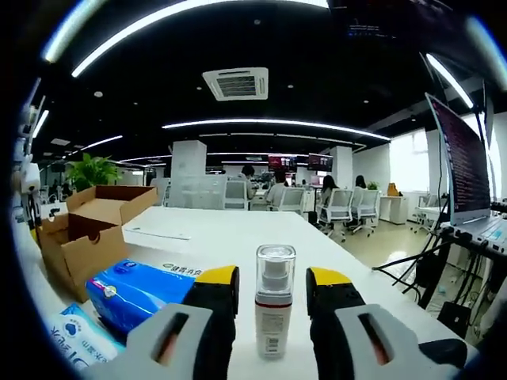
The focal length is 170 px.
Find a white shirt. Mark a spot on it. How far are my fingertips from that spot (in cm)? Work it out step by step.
Where the fingertips would meet: at (281, 260), depth ≈ 12.8 cm
White shirt: at (275, 193), depth ≈ 276.2 cm
Ahead = object depth − fingertip depth = 276.2 − 12.8 = 263.4 cm
Right of the fingertips ≈ 12.0 cm
Down from the fingertips ≈ -4.0 cm
Total distance = √(ahead² + right² + down²) = √(263.4² + 12.0² + (-4.0)²) = 263.7 cm
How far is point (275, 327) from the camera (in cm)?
8.5
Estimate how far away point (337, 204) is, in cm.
261.9
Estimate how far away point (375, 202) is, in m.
2.889
